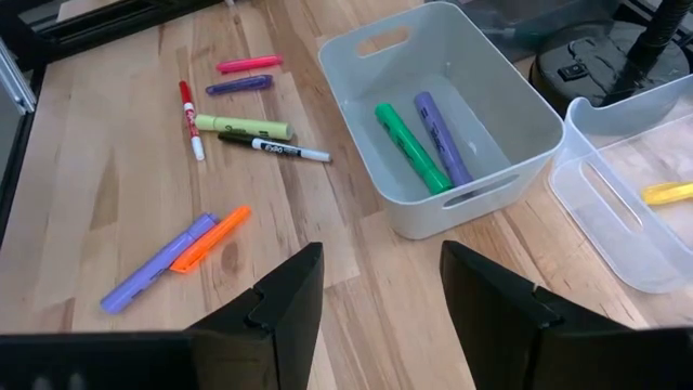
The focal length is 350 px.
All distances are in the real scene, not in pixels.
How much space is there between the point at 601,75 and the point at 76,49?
2.344 ft

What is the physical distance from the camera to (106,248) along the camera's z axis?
1.163ft

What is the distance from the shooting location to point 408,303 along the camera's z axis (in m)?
0.279

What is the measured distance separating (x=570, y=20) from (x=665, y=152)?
0.528ft

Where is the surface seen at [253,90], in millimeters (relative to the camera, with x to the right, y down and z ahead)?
(-123, -131, 437)

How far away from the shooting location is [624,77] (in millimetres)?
315

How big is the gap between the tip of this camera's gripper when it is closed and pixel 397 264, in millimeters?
193

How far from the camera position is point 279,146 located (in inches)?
14.57

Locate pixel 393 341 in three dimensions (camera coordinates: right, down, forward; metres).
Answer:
(0.031, 0.111, 0.267)

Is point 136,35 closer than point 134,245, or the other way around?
point 134,245

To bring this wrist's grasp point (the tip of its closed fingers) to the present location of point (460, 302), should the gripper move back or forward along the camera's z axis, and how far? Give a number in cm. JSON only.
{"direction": "back", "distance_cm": 1.9}

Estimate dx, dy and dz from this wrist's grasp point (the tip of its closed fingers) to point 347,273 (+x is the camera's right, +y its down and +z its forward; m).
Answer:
(-0.015, 0.048, 0.190)

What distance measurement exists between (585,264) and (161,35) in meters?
0.623

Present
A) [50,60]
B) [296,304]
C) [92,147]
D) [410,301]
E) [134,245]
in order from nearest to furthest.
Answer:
1. [296,304]
2. [410,301]
3. [134,245]
4. [92,147]
5. [50,60]

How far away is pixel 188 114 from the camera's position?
42.1 centimetres

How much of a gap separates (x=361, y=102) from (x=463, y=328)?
327mm

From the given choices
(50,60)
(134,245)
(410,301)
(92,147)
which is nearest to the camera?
(410,301)

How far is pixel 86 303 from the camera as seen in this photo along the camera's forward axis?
1.072 feet

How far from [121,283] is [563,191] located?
1.333 ft

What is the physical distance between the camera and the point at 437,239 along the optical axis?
11.84 inches

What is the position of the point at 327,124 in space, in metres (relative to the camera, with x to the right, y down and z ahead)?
(-0.028, -0.079, 0.388)

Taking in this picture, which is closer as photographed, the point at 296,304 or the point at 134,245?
the point at 296,304

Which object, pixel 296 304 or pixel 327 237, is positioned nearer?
pixel 296 304

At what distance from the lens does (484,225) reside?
300 mm

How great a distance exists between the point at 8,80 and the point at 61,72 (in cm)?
6.4

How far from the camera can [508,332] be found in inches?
2.68

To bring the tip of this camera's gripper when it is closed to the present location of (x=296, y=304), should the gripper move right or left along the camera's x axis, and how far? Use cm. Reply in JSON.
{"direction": "left", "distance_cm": 2.2}
